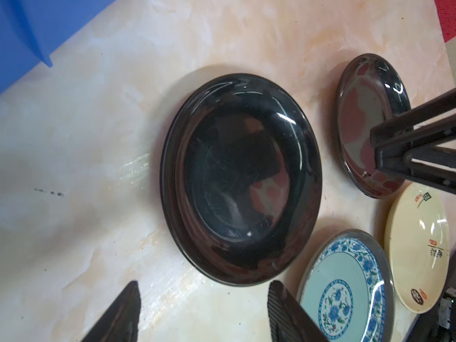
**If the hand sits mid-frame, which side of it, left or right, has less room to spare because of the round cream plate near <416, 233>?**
Right

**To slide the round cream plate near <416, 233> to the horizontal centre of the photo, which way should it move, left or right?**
Left

